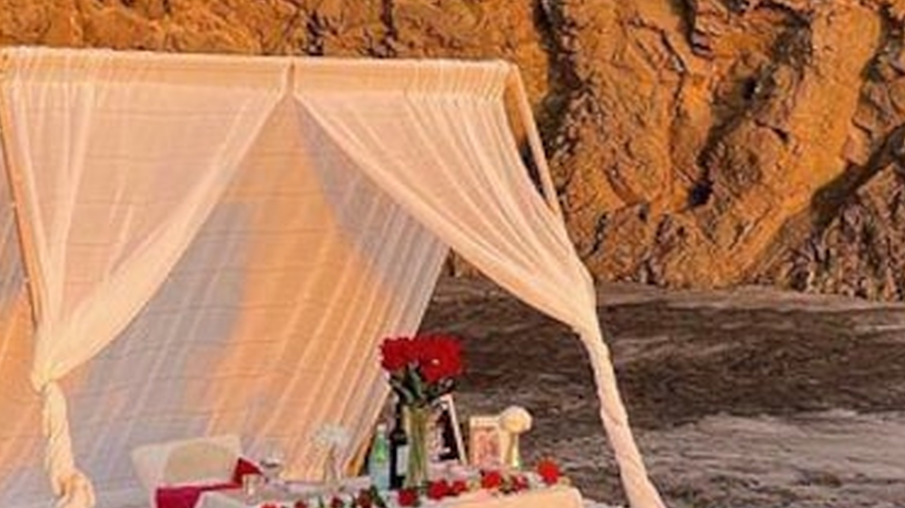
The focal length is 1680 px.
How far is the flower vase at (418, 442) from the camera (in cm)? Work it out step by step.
Edge pixels: (418, 405), (418, 488)
True span ≈ 38.5 cm
Span in the image = 488 − 405 = 83 px
Depth = focal length × true span / span in the image = 1680 × 38.5 / 83 = 779.3 cm
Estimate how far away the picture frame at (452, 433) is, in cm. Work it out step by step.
Edge pixels: (449, 393), (454, 462)
True span ≈ 35.7 cm
Span in the image = √((454 − 449)² + (462 − 393)²) = 69 px
Depth = focal length × true span / span in the image = 1680 × 35.7 / 69 = 869.2 cm
